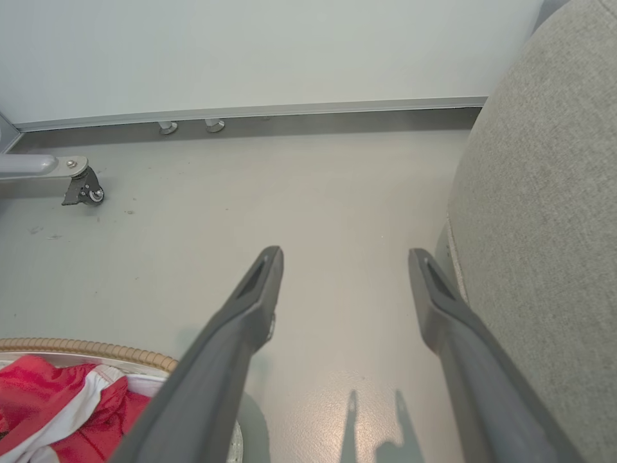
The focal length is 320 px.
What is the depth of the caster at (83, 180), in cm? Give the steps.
Real size ~ 5.6 cm
Opposite edges: (83, 202), (84, 169)
Size in the image = sqrt((84 - 83)**2 + (202 - 169)**2) = 33 px
Distance from the camera = focal length * real size / size in the image = 320 * 5.6 / 33 = 54.3 cm
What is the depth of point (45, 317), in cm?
44.4
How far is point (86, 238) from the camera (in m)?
0.52
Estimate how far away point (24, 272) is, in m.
0.49
